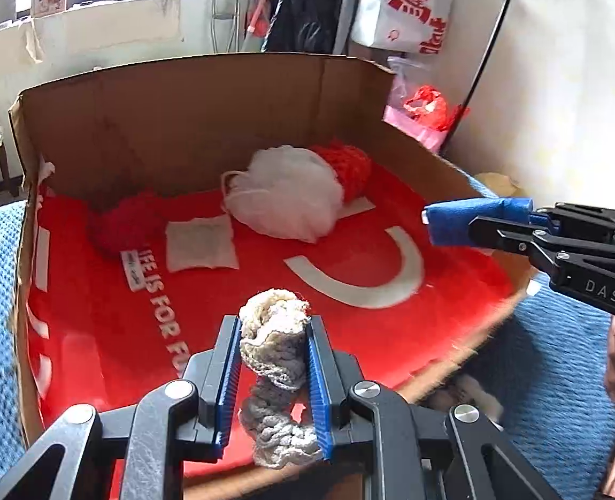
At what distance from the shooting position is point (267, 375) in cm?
10.4

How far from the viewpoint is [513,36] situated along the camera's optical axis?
0.758 m

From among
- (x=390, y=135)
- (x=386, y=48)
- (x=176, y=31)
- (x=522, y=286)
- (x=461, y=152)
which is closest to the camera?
(x=522, y=286)

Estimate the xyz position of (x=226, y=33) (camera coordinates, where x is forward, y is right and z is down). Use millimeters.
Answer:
(1450, -399, -1148)

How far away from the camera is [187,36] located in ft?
4.524

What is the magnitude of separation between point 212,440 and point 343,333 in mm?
168

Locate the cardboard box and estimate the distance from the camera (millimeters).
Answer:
[188,115], 255 millimeters

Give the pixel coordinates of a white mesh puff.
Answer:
(284, 201)

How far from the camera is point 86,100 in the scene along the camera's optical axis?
195 mm

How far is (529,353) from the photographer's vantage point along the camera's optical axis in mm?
243

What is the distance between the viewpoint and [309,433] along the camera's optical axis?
0.320 ft

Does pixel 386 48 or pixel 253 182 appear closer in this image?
pixel 253 182

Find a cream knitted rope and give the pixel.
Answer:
[276, 372]

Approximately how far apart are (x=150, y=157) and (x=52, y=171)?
0.091 meters

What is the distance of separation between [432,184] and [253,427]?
0.288 metres

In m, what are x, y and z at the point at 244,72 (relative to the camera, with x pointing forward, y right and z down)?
(0.255, -0.052, -0.154)

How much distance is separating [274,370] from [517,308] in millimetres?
285

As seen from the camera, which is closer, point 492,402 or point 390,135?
point 492,402

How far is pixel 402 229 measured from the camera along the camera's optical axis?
334 mm

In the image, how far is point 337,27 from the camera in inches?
36.75
